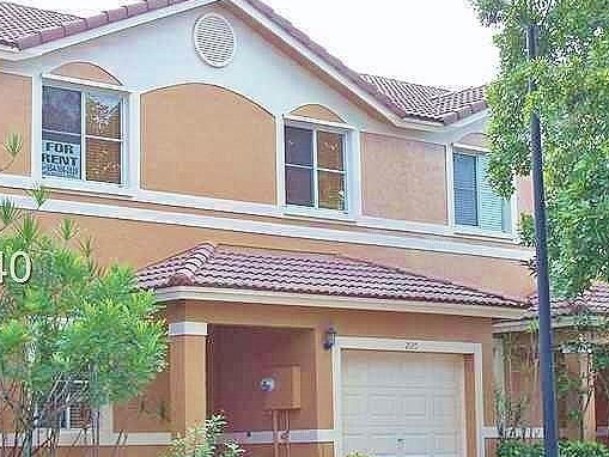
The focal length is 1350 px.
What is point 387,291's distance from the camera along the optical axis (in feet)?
66.6

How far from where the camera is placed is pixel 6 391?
1681cm

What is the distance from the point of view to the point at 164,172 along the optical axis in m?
20.2

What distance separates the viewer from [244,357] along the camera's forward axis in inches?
821

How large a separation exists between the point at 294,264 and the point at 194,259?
6.36 feet

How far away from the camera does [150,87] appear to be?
2026 cm

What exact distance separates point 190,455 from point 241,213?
5.39 m

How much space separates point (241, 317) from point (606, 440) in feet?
30.9

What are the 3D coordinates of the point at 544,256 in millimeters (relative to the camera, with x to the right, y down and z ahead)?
(2273, 265, 12717)

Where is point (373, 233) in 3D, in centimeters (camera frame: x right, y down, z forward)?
(117, 9, 2269)

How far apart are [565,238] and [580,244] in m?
0.25

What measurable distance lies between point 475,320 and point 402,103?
15.1 ft

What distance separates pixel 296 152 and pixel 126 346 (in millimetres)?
7050

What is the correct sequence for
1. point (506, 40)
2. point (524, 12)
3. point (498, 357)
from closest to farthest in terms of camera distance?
1. point (524, 12)
2. point (506, 40)
3. point (498, 357)

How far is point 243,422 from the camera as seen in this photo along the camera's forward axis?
819 inches

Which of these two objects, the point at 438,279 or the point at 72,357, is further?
the point at 438,279

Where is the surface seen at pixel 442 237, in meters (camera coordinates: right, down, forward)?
(2.42, 0.16, 23.75)

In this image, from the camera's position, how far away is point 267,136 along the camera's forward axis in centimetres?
2154

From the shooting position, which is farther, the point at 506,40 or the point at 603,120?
the point at 506,40

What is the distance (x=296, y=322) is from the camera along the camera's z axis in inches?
768

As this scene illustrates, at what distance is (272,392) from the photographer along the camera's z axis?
2010cm

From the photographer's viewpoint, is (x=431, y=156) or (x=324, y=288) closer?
(x=324, y=288)

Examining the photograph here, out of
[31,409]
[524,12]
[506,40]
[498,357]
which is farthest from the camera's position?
[498,357]
